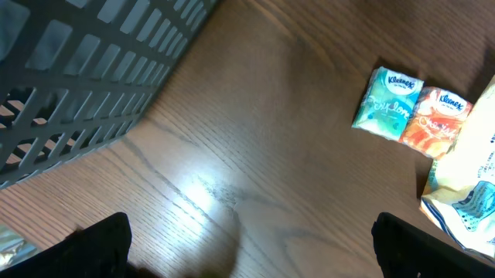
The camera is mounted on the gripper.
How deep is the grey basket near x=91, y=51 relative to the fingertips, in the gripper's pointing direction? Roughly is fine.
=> about 0.09 metres
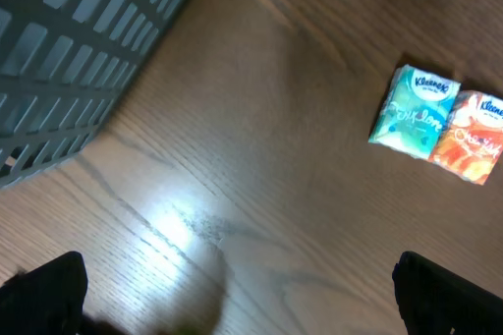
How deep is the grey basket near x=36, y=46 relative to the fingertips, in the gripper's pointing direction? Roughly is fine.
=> about 0.09 metres
